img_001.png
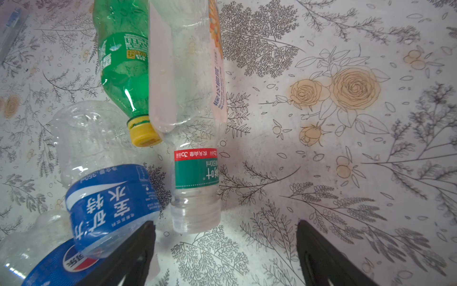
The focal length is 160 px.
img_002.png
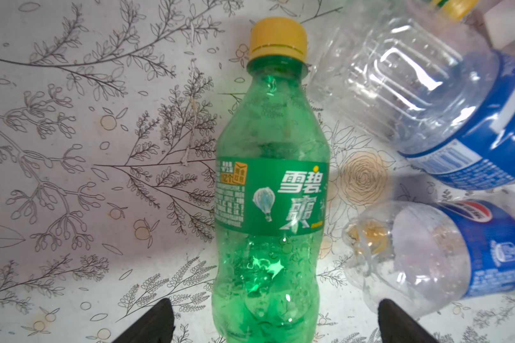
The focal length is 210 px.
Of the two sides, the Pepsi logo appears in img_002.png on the right.
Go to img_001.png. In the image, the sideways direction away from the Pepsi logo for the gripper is right.
